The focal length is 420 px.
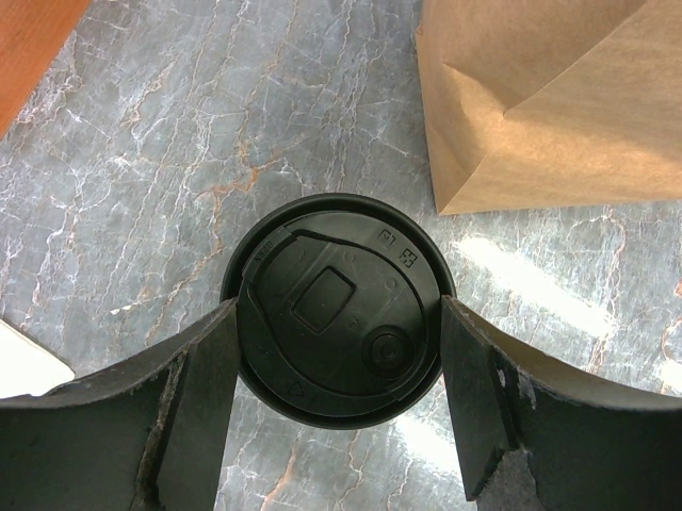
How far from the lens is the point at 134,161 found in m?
0.256

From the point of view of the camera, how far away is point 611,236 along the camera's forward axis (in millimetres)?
254

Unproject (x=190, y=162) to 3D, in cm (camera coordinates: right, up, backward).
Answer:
(-9.6, 5.8, -25.6)

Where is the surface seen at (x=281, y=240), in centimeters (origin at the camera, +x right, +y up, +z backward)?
(-2.3, 0.6, -14.6)

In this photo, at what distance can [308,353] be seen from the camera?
143 mm

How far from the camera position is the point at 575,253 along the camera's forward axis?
0.253 meters

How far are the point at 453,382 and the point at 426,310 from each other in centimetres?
2.9

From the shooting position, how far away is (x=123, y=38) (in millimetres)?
260

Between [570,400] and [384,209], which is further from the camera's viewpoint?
[384,209]

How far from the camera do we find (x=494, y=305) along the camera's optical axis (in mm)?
251

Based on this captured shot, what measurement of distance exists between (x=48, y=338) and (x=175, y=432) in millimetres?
220

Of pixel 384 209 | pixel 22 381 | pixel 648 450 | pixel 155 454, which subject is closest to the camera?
pixel 648 450

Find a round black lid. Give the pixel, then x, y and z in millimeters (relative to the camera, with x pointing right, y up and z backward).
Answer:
(336, 303), at (-4, -16, -144)

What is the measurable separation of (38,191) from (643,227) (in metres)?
0.373

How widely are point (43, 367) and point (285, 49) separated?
24.3 centimetres

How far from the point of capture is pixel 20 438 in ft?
0.156

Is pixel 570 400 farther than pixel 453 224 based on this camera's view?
No

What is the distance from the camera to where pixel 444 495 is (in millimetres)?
245
